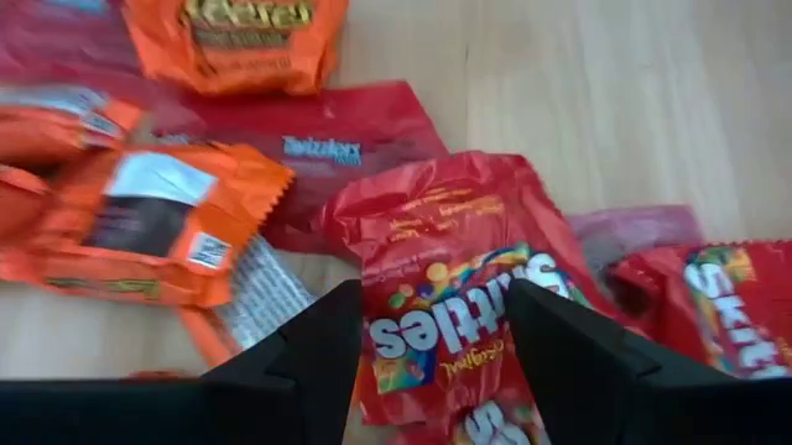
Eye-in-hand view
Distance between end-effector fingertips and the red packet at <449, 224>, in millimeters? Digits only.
20

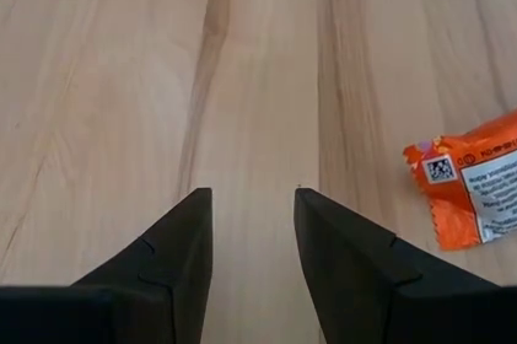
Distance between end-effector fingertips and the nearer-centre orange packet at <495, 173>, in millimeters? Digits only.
80

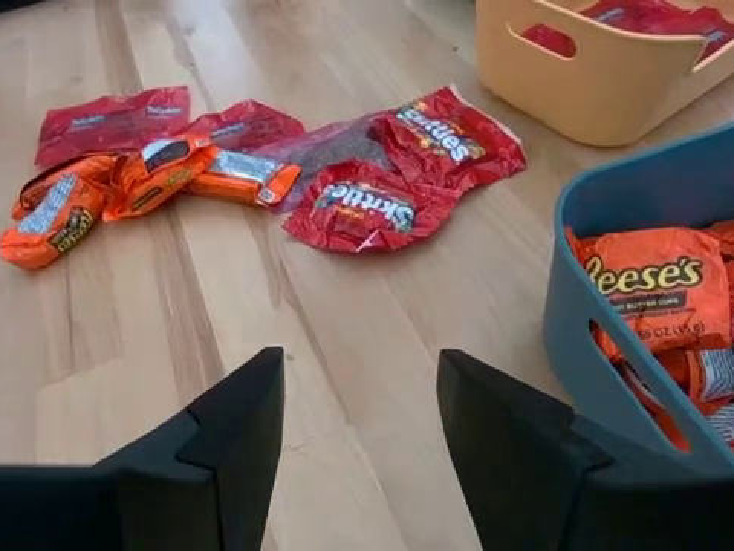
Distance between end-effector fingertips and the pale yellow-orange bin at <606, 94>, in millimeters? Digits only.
243

